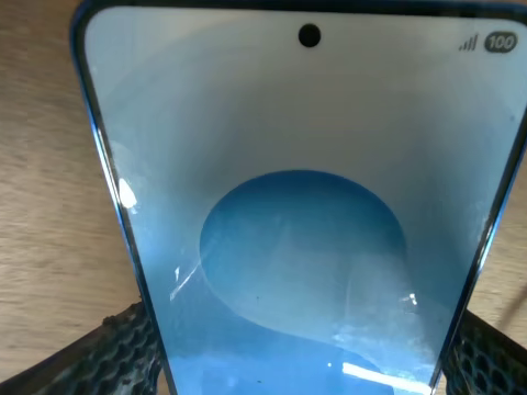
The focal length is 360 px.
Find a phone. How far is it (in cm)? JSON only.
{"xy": [312, 125], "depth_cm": 6.1}
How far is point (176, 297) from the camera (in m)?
0.079
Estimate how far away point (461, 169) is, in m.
0.062
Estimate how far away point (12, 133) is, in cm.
11.1
